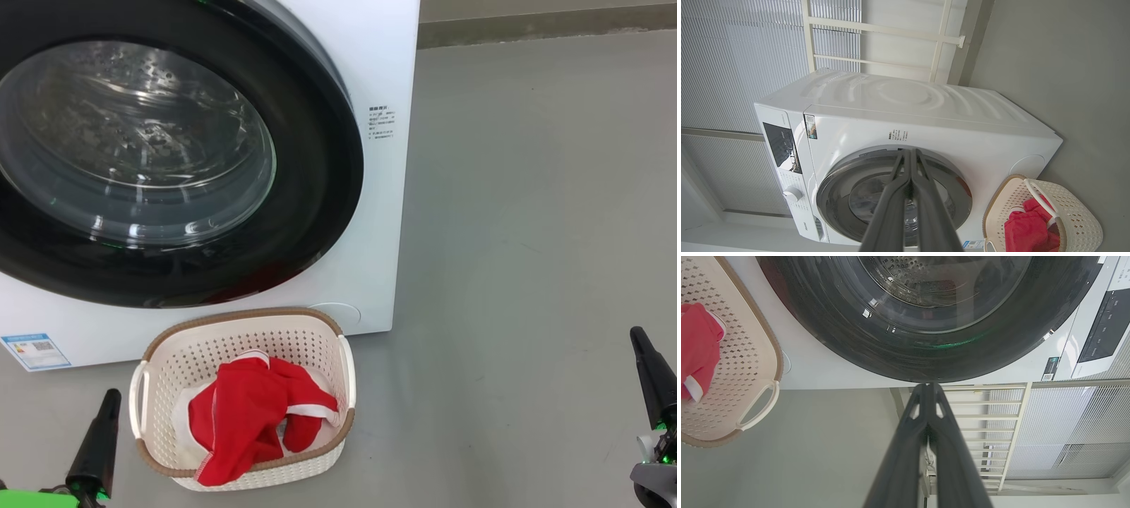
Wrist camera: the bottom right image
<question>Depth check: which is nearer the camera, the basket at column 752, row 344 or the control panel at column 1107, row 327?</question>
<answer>the control panel</answer>
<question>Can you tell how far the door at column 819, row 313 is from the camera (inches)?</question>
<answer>approx. 14.7 in</answer>
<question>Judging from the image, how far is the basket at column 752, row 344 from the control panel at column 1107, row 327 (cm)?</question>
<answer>approx. 66.0 cm</answer>
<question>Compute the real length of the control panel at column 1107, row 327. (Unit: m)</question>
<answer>approx. 0.131 m</answer>
